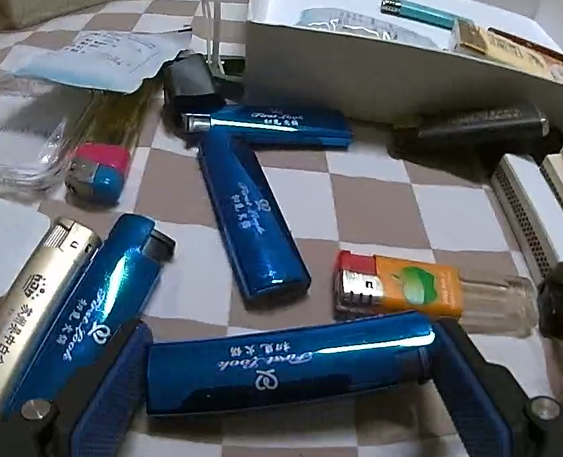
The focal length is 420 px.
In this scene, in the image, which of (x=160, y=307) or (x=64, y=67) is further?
(x=64, y=67)

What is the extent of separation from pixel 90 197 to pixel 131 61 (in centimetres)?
7.6

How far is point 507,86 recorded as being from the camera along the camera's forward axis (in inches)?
7.03

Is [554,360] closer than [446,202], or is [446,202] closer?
[554,360]

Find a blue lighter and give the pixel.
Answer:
(284, 370)

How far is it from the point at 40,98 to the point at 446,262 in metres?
0.203

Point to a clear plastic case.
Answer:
(4, 144)

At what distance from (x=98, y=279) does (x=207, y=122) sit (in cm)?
8.8

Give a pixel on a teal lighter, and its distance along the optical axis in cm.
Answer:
[415,13], 29.3 cm

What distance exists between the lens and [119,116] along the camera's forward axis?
6.75 inches

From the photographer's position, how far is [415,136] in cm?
18.9

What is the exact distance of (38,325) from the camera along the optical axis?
0.106 meters

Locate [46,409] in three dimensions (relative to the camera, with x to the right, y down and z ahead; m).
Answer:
(-0.047, 0.037, 0.068)

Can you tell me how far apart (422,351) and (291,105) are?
13.9 centimetres

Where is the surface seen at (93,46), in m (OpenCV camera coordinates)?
(-0.094, -0.090, 0.177)

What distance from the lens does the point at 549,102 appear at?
182 mm

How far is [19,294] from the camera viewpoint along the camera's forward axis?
109 mm

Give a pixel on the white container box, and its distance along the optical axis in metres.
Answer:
(459,83), 0.182 metres

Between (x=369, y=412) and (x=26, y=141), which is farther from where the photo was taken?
(x=26, y=141)

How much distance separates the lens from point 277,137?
0.185 metres

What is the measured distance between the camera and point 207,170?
16.3 cm
